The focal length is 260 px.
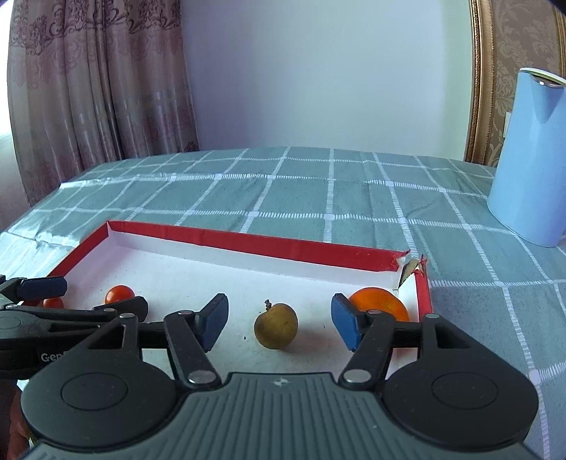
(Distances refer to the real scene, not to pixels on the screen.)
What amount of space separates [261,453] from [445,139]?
1039 mm

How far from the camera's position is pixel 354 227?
11.20 inches

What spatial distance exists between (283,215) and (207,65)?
1095mm

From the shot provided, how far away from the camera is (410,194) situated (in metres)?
0.346

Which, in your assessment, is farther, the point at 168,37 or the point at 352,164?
the point at 168,37

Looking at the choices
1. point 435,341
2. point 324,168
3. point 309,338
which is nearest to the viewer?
point 435,341

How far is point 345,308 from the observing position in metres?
0.111

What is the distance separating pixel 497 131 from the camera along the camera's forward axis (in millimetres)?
586

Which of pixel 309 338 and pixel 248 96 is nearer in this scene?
pixel 309 338

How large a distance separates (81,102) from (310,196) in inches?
35.31

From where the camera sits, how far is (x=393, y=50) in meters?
0.694

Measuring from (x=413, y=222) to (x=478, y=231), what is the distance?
0.311 ft

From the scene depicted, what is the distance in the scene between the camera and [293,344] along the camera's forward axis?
17.0cm

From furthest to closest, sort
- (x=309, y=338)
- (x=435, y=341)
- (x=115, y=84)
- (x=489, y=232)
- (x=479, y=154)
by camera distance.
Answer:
(x=115, y=84)
(x=479, y=154)
(x=489, y=232)
(x=309, y=338)
(x=435, y=341)

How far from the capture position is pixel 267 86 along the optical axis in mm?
974

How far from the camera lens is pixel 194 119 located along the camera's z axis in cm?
120.9

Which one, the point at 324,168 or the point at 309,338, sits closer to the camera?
the point at 309,338

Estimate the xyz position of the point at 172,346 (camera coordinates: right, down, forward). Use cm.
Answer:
(-3.2, 3.2, 6.8)

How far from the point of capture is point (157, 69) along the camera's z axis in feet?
3.089

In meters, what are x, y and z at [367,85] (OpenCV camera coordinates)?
(0.313, -0.552, 0.815)

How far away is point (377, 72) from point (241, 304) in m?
0.936

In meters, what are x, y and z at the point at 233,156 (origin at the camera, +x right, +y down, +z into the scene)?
(-0.098, -0.163, 0.517)

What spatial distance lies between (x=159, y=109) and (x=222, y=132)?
0.332 metres
